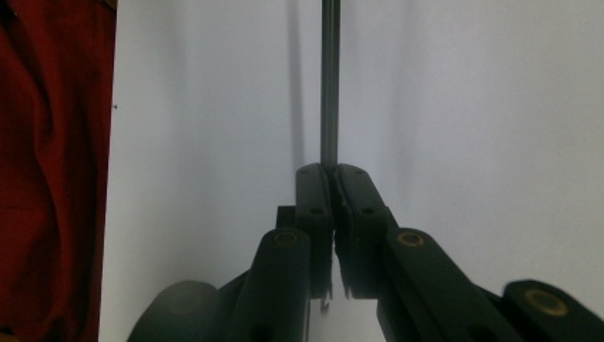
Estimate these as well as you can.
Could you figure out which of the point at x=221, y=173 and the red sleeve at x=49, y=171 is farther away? The red sleeve at x=49, y=171
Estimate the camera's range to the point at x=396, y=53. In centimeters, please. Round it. ~16 cm
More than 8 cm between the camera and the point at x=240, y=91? Yes
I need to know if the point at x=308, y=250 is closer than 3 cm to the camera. No
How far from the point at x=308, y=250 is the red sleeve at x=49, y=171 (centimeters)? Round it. ~21 cm
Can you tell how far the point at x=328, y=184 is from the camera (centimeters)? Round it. ~10 cm
